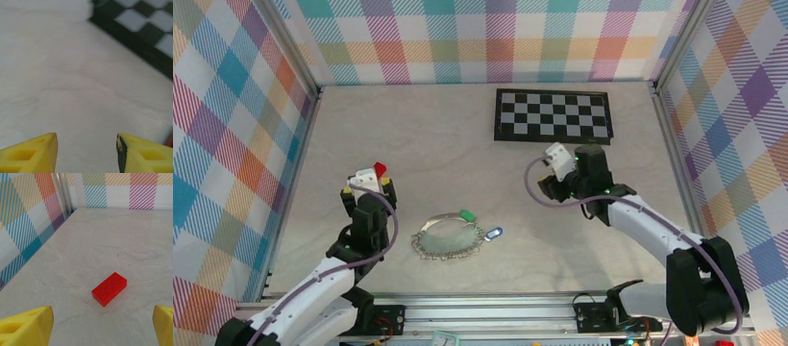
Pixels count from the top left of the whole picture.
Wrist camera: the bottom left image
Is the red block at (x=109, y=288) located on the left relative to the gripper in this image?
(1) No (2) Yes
1

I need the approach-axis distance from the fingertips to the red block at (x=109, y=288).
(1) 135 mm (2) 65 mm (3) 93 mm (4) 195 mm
1

